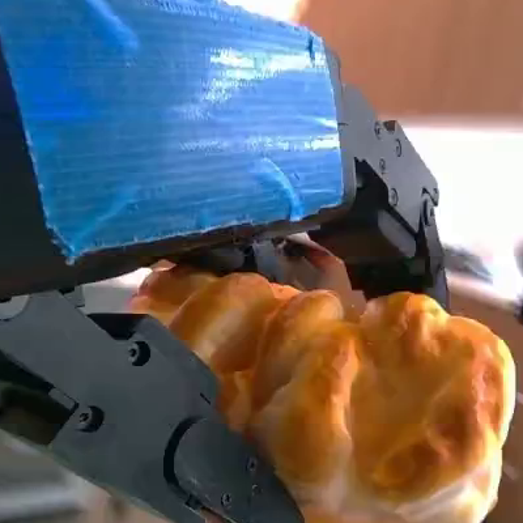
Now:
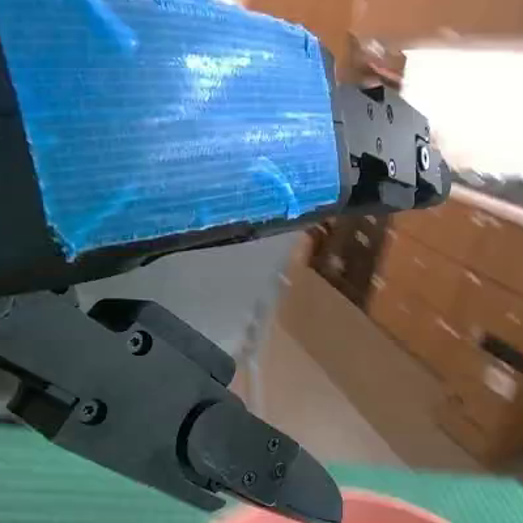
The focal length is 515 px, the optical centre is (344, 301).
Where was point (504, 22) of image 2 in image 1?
[415, 104]
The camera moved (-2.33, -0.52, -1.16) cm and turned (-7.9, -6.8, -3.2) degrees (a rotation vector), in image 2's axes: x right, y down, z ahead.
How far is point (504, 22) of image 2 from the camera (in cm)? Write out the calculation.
Match in image 1: (415, 104)
Lens distortion: small
With the camera's turn undone = (415, 104) rotated by (7.9, 6.8, 3.2) degrees = (500, 17)
Shift in y = 17 − 22 = -5 px, too small to triangulate
Depth by eye ≈ 217.2 cm
